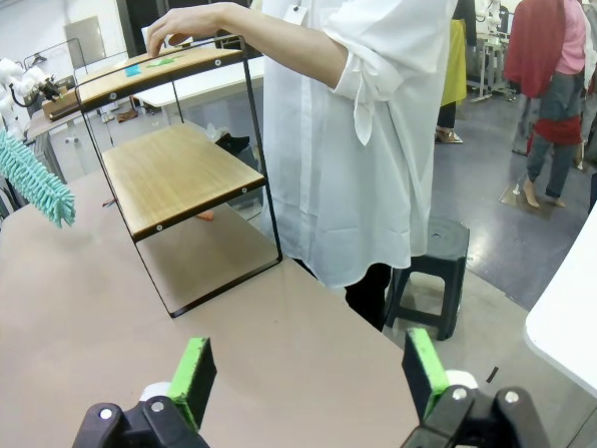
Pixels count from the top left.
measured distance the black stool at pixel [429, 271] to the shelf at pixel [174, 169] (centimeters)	106
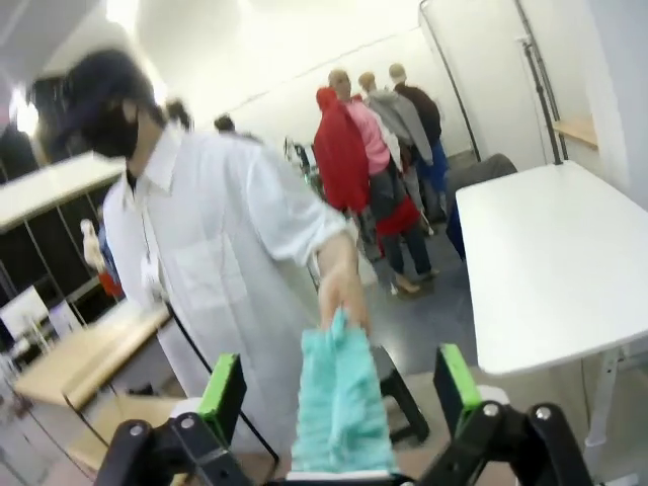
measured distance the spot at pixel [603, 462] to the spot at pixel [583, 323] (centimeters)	84
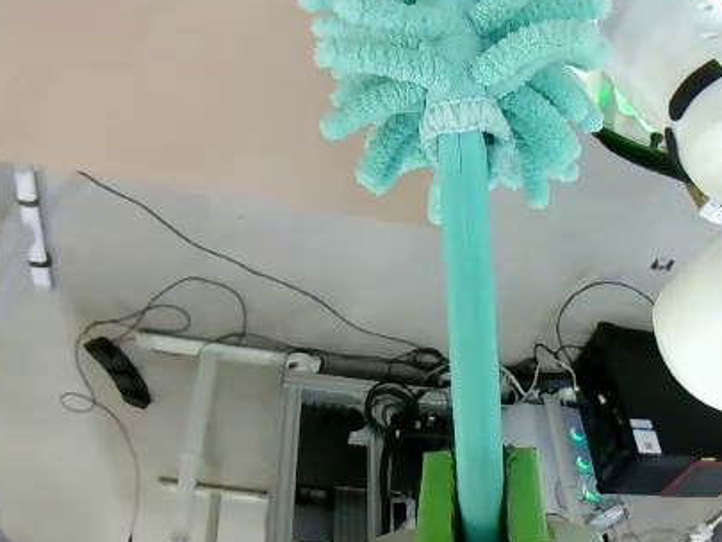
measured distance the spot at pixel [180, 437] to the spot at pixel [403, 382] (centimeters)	97
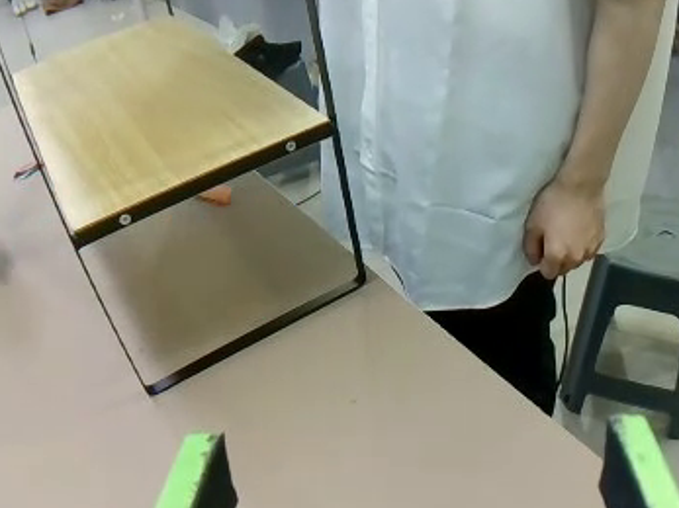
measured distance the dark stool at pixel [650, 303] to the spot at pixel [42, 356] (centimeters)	110
